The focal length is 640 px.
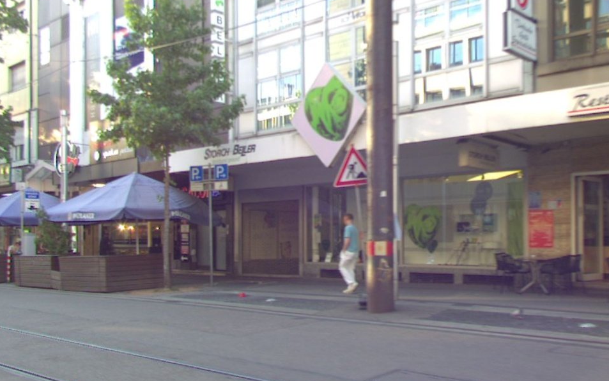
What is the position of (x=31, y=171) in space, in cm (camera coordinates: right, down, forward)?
(-1337, -87, 3281)

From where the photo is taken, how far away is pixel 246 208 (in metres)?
22.3

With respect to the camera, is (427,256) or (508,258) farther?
(427,256)

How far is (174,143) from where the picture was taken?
17.3 m

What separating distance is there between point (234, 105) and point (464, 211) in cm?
923

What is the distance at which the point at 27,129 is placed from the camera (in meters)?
33.7

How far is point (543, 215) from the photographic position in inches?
555

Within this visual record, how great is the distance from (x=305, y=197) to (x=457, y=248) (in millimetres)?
5178

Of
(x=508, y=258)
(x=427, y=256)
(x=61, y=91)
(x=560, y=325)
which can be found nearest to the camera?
(x=560, y=325)

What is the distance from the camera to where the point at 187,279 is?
2194 cm

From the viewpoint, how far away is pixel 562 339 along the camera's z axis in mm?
8215

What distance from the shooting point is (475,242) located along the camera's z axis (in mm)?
16172

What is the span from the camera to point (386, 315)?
1140 centimetres

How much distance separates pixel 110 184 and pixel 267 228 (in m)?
5.99

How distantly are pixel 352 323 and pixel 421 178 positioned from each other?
22.6 ft

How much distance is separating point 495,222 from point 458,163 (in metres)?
1.79

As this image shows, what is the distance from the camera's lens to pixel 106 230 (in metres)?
28.5

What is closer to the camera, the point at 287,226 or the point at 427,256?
the point at 427,256

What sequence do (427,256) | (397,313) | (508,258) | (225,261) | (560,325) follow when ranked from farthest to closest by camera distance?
(225,261) > (427,256) > (508,258) > (397,313) > (560,325)

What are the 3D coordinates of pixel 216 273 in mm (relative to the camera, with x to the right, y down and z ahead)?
(-3058, 2864, 22660)

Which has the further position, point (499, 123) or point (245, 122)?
point (245, 122)

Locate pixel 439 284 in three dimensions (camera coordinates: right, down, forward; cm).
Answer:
(343, 234, 1588)

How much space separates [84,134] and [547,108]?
2308cm
